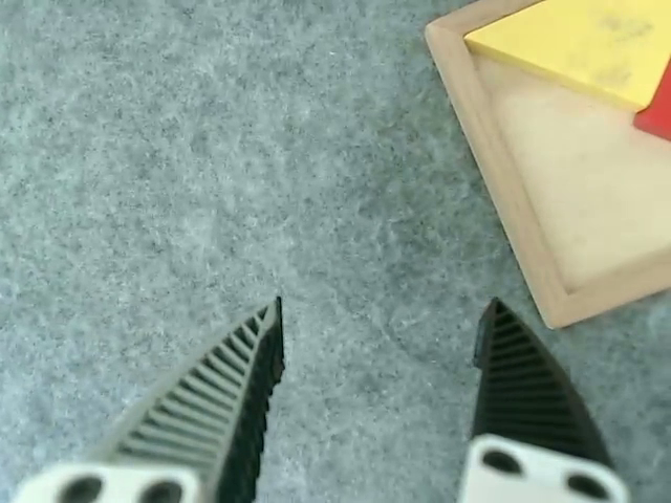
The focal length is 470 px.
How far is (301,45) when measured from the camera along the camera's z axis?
0.19 metres

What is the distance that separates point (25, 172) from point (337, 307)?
0.14 meters

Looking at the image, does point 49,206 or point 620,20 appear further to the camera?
point 49,206

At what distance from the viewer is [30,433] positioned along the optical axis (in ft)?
0.66

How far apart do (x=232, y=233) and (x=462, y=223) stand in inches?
3.59

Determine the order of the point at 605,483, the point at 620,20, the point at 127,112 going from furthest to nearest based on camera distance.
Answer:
1. the point at 127,112
2. the point at 620,20
3. the point at 605,483

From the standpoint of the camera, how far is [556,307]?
17.4 centimetres

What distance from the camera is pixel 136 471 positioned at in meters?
0.07

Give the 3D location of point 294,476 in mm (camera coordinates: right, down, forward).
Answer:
(-16, 89, 191)

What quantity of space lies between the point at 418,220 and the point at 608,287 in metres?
0.07

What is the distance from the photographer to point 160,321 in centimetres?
19.5

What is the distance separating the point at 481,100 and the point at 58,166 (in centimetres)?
17.1

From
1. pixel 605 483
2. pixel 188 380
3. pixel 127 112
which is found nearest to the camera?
pixel 605 483

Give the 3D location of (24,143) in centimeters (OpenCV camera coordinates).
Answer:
(-13.0, -4.7, 20.0)

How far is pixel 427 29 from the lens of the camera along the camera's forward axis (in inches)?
6.87

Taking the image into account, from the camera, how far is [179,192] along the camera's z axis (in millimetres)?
192

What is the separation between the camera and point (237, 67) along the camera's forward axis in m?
0.19

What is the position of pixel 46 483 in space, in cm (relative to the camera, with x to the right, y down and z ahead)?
(-4.2, 3.4, 6.9)

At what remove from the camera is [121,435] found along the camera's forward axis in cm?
8.1

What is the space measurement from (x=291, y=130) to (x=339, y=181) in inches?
1.10

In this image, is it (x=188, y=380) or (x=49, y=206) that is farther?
(x=49, y=206)

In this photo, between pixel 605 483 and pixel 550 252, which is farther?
pixel 550 252

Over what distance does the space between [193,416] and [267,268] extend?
0.348ft
